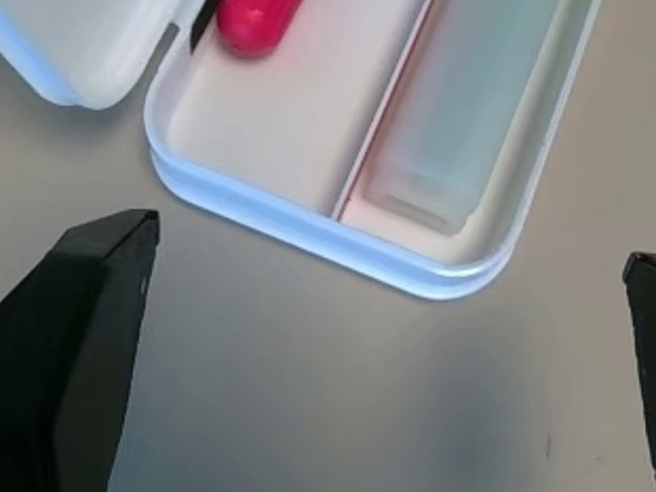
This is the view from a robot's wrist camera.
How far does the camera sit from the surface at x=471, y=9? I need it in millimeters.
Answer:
Somewhere near 199 millimeters.
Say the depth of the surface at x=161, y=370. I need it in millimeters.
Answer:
Close to 177 millimeters.
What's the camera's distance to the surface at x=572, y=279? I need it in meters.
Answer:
Looks like 0.185 meters.
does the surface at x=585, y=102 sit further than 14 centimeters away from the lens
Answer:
yes
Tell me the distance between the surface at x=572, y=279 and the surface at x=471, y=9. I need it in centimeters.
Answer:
Roughly 6.8 centimeters.
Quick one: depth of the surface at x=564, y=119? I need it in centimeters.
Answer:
I'd say 19.9 centimeters.
